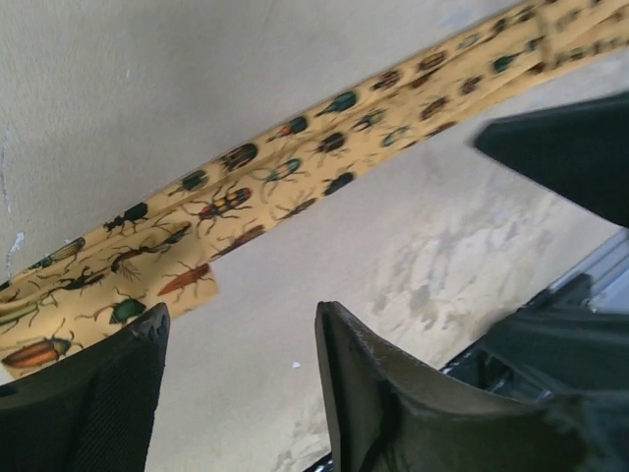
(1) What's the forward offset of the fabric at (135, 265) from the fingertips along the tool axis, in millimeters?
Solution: Close to 27 millimeters.
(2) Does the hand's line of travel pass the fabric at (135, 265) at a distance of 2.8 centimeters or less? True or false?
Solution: false
